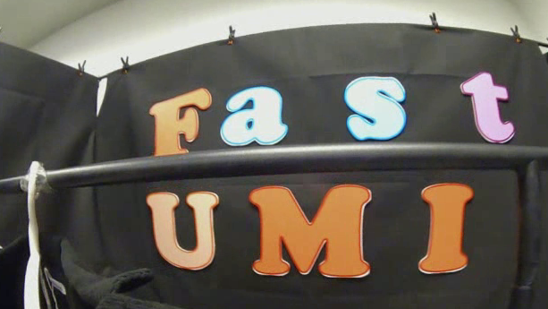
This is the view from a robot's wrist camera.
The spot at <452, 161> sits 15.4 centimeters from the camera.
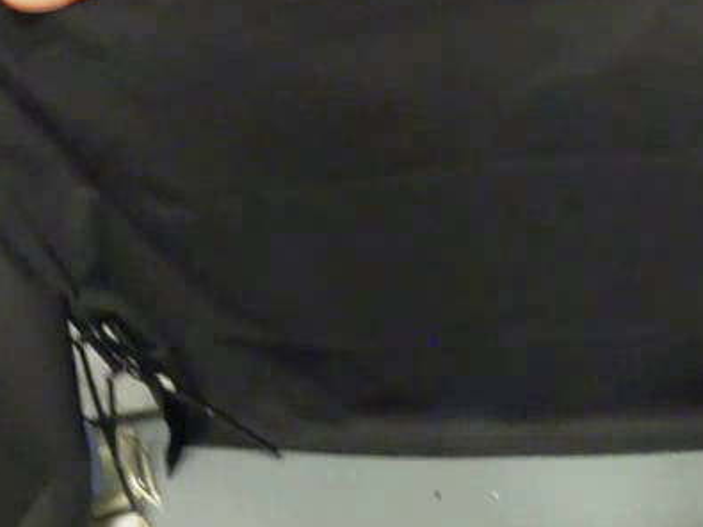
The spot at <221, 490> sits 114.5 centimeters from the camera.
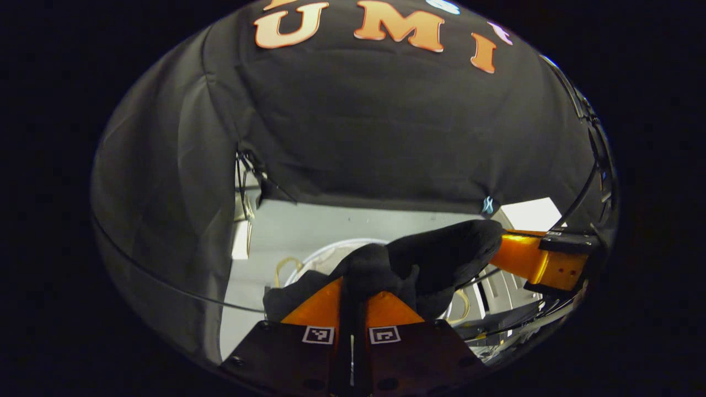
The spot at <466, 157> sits 77.0 centimeters from the camera.
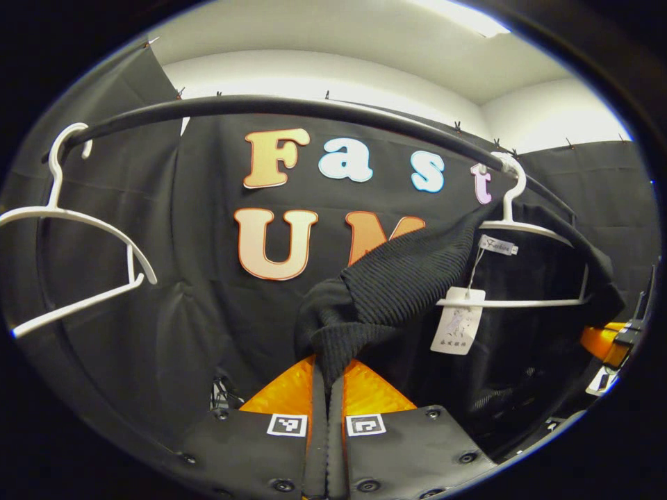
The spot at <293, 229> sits 82.0 centimeters from the camera.
